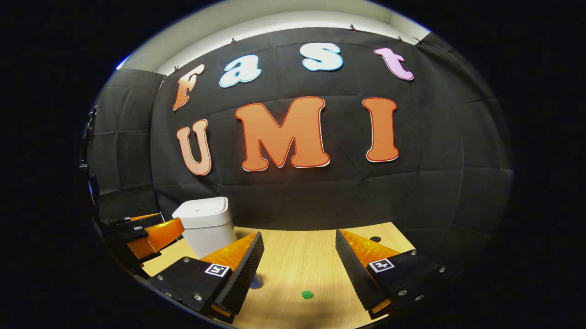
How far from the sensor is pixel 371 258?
0.077 meters

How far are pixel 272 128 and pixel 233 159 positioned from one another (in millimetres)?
236

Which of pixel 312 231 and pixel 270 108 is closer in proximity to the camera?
pixel 270 108

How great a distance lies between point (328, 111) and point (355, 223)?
606mm

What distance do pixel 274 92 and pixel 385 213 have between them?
0.838 metres

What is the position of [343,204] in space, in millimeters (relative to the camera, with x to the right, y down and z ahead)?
(227, 184, 623)

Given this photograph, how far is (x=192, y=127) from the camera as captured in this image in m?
0.589

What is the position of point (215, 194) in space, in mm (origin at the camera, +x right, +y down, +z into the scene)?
(-406, 154, 678)

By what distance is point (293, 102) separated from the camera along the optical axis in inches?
21.35

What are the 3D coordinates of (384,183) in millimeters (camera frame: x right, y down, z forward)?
(417, 78, 578)

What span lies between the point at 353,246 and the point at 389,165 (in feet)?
1.959

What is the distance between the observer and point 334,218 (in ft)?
2.126

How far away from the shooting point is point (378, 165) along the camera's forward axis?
563 millimetres

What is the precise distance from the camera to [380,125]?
20.67 inches

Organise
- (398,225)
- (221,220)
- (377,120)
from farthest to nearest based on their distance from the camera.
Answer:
(398,225)
(377,120)
(221,220)

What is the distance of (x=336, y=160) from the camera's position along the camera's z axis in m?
0.579

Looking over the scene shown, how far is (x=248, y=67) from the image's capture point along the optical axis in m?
0.533

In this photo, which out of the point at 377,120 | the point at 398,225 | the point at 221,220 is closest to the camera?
the point at 221,220

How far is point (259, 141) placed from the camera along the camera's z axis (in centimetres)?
58.5

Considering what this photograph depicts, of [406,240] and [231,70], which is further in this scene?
[231,70]

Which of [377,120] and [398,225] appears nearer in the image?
[377,120]

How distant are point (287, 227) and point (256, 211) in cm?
18.3

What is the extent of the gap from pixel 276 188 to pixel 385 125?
22.68 inches
